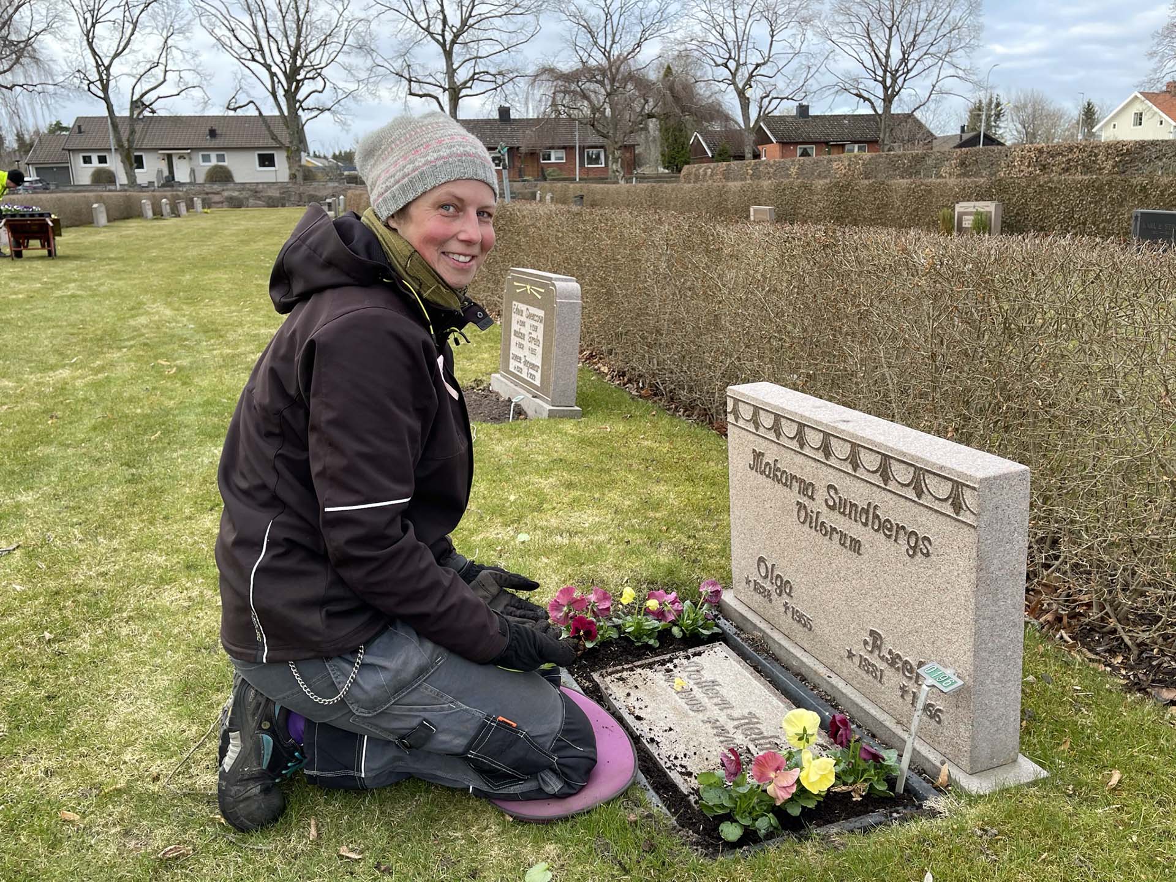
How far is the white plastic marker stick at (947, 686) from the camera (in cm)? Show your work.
Endpoints: (959, 677), (895, 794)
Actual size: about 37.9 cm
Apparent size = sqrt((959 - 895)^2 + (794 - 677)^2) = 133 px
Focal length: about 860 px
Distance = focal length * actual size / apparent size = 860 * 37.9 / 133 = 245.1 cm
